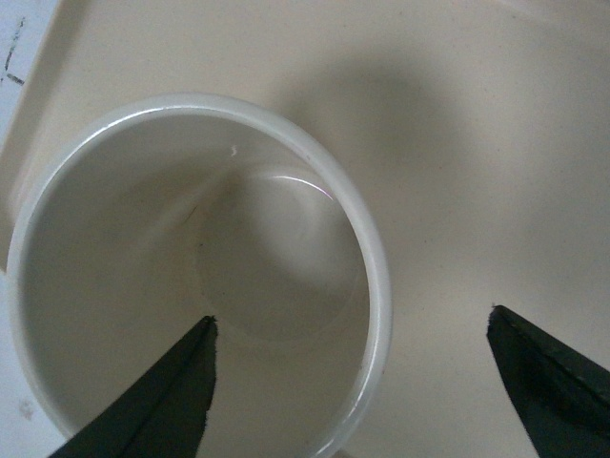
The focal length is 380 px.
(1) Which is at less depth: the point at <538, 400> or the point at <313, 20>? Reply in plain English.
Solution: It's the point at <538, 400>.
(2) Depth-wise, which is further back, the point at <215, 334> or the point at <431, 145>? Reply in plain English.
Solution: I think the point at <431, 145>.
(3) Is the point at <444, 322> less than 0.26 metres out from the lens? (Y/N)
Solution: Y
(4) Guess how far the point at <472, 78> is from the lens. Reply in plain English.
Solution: 0.156 metres, roughly.
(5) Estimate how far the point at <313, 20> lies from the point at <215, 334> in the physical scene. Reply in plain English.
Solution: Somewhere around 0.139 metres.
